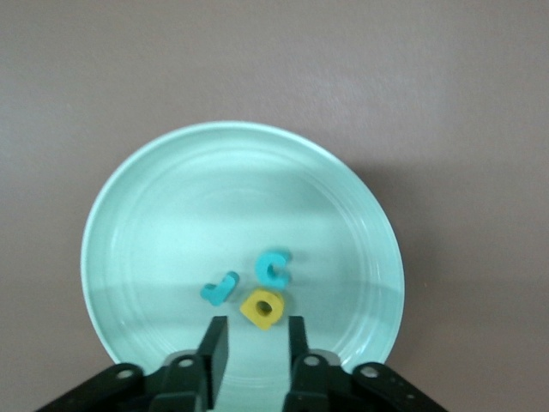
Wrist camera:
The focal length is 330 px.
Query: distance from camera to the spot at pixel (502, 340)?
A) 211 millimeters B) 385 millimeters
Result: A)
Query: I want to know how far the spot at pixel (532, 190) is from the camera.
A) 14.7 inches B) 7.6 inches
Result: B)
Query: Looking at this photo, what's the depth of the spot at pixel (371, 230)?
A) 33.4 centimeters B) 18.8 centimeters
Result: B)
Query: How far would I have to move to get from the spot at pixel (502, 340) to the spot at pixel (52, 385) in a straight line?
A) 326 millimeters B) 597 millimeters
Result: A)
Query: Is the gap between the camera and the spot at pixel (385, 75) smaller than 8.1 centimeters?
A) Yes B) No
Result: B)
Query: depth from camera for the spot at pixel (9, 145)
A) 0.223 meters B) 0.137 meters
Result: A)
